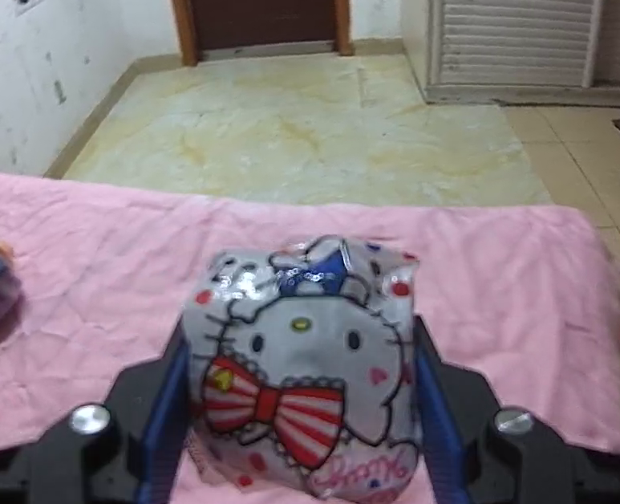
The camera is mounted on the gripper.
[request] Which is closer to where the photo was taken from, the point at (190, 221) or the point at (565, 269)? Answer in a sentence.
[reply] For the point at (190, 221) versus the point at (565, 269), closer to the camera is the point at (565, 269).
[request] How much distance separates the camera from the point at (143, 258) (cm)? Answer in a sentence.
[reply] From the lens, the point at (143, 258) is about 29.6 cm away.
[request] In this picture, how far from the camera is the point at (139, 223) (cm)? Answer in a sentence.
[reply] The camera's distance to the point at (139, 223) comes out to 31.9 cm.
